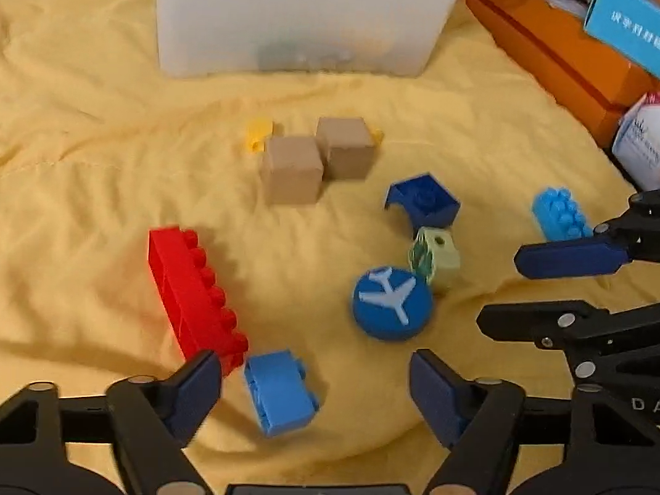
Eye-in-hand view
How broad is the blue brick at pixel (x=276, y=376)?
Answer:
2.1 cm
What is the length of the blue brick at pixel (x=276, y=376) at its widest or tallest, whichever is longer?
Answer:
3.2 cm
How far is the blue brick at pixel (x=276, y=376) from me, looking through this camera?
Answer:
17.7 cm
